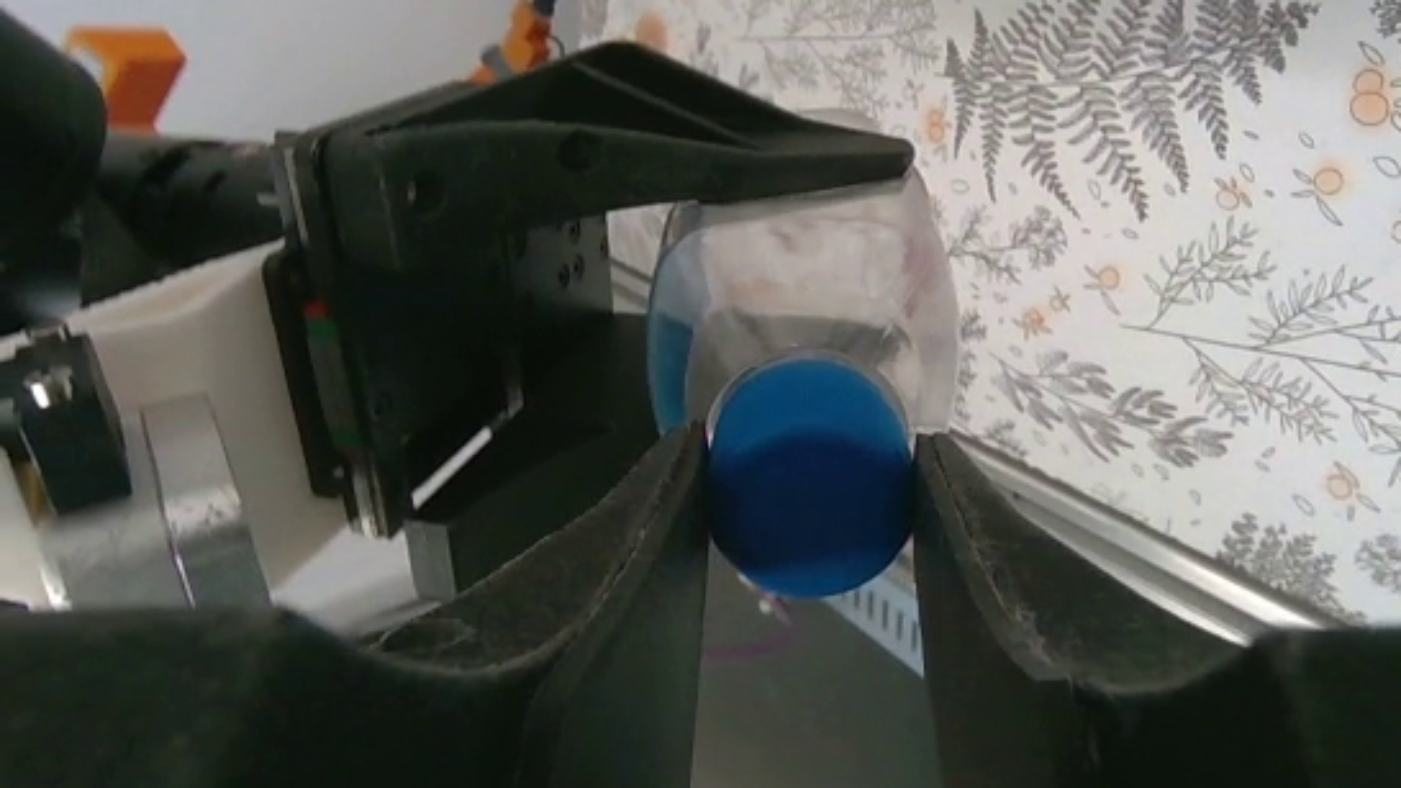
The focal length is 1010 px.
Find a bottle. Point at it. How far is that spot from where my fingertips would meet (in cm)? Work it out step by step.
Where the fingertips would meet: pixel (814, 449), depth ≈ 14.9 cm
Bottle: pixel (801, 309), depth ≈ 17.7 cm
Forward = object depth − fingertip depth = 17.7 − 14.9 = 2.8 cm
Right of the fingertips ≈ -0.3 cm
Down from the fingertips ≈ -2.1 cm
Total distance = √(forward² + right² + down²) = √(2.8² + (-0.3)² + (-2.1)²) = 3.5 cm
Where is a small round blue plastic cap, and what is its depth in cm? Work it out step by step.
Pixel: (806, 458)
Edges: (810, 360), (810, 596)
Apparent size = 596 − 360 = 236 px
Actual size ≈ 3.3 cm
Distance from the camera = focal length × actual size / apparent size = 1010 × 3.3 / 236 = 14.1 cm
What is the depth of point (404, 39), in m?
0.69
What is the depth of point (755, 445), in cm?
13.5
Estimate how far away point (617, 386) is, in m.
0.23
